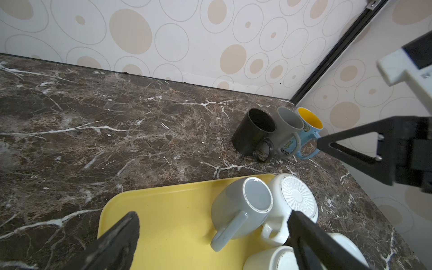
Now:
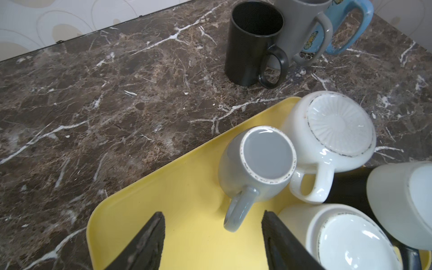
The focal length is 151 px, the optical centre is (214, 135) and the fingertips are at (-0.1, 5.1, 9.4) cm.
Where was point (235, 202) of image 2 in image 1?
[222, 230]
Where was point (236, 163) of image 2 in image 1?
[233, 197]
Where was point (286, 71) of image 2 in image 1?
[271, 156]
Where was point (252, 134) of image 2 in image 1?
[251, 180]
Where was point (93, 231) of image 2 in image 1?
[105, 215]
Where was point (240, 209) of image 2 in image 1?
[231, 228]
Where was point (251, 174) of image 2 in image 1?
[247, 201]
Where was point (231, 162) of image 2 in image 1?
[227, 198]
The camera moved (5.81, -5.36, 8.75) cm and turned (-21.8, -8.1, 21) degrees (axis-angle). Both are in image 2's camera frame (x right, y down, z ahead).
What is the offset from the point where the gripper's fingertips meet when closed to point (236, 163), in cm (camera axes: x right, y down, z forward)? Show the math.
In image 1: (233, 197)
Lens distortion: small, but non-square pixels can throw off triangulation
Depth by eye ≈ 14.2 cm
Right of the camera = (x - centre x) * depth / focal length = (236 - 214) * 14.2 / 151 = 2.1 cm
Down from the camera = (y - centre y) * depth / focal length = (163 - 135) * 14.2 / 151 = 2.6 cm
From the fingertips = (right, down, depth) - fingertips = (2.1, 2.6, 14.2) - (-0.1, 5.1, 9.4) = (2.2, -2.5, 4.8) cm
Between the fingers? no
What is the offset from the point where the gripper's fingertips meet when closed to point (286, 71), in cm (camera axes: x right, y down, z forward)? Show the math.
In image 1: (271, 156)
Lens distortion: small
Corrected for the turn = (271, 156) rotated by (21.8, 8.1, -21) degrees = (293, 69)
Disparity in x = 293 - 286 = 7 px, too small to triangulate
Depth by eye ≈ 23.4 cm
Right of the camera ≈ 11.3 cm
Down from the camera ≈ -9.2 cm
From the fingertips = (right, down, depth) - fingertips = (11.3, -9.2, 23.4) - (-0.1, 5.1, 9.4) = (11.4, -14.3, 14.0) cm
Between the fingers? no
